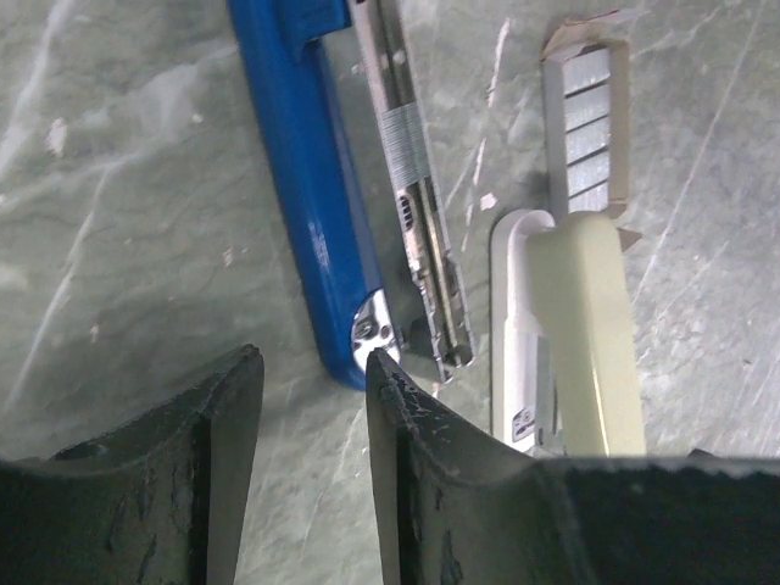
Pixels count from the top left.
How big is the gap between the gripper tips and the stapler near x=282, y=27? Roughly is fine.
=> I'd put it at 9 cm.
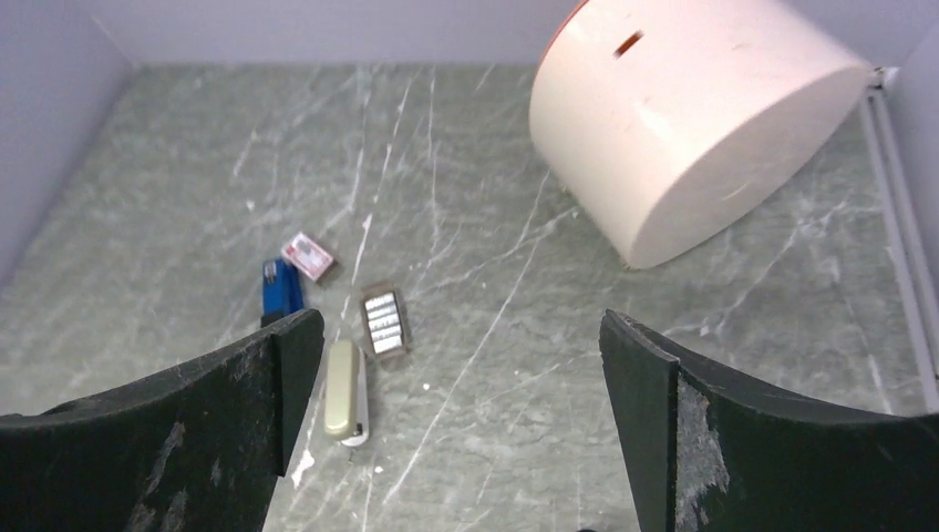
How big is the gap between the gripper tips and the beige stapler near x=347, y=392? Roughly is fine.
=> I'd put it at 37 cm.
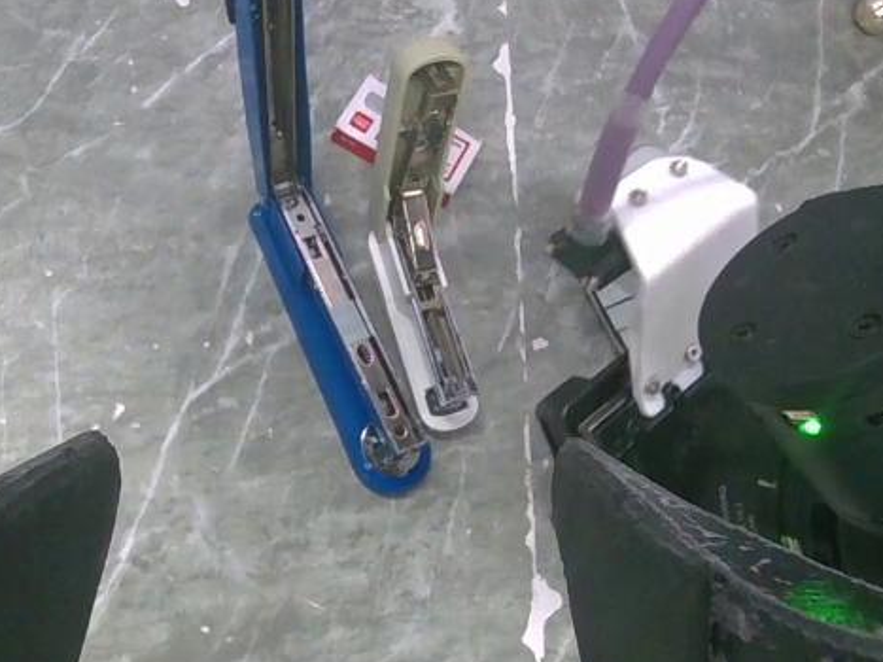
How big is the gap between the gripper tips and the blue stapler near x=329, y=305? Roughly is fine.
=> I'd put it at 22 cm.
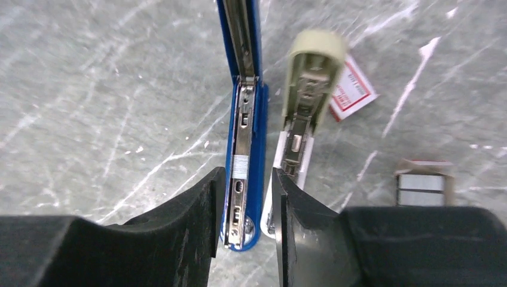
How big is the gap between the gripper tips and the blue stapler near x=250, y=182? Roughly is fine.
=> I'd put it at 8 cm.
